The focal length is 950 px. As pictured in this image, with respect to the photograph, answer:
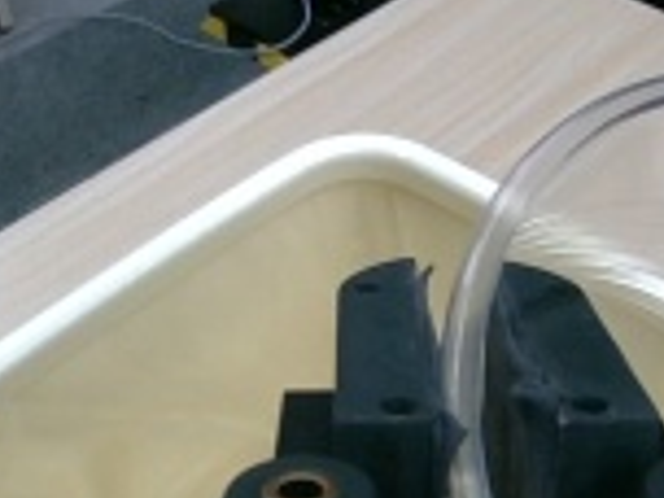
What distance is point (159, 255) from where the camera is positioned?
0.723 feet

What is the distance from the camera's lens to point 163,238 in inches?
8.77

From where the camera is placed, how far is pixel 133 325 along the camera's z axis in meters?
0.222

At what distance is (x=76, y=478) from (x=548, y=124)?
1.059 ft

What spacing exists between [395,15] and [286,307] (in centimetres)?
32.8

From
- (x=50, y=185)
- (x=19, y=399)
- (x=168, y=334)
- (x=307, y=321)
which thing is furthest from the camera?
(x=50, y=185)

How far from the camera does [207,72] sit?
1.635 metres

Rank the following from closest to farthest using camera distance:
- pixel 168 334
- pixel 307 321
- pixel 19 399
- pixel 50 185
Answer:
pixel 19 399, pixel 168 334, pixel 307 321, pixel 50 185

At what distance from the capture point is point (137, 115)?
1558 mm

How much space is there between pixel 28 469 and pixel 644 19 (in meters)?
0.449

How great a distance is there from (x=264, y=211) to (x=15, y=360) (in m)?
0.070

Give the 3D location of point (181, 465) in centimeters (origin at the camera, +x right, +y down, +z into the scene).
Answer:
(-4.1, 6.0, 26.3)

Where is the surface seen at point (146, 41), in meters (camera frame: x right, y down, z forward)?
(-0.325, -0.365, 1.706)

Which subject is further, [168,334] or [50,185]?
[50,185]

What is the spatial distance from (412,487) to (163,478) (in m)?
0.192

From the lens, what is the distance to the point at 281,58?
1634mm

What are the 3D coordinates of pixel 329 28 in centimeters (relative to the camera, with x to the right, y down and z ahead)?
(-0.1, -38.1, 166.2)

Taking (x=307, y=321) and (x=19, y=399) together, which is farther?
(x=307, y=321)

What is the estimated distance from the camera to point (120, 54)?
5.510ft

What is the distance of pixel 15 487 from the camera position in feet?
0.712

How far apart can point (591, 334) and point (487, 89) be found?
0.420 meters

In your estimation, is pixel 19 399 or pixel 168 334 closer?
pixel 19 399

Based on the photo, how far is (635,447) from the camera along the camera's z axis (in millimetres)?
79
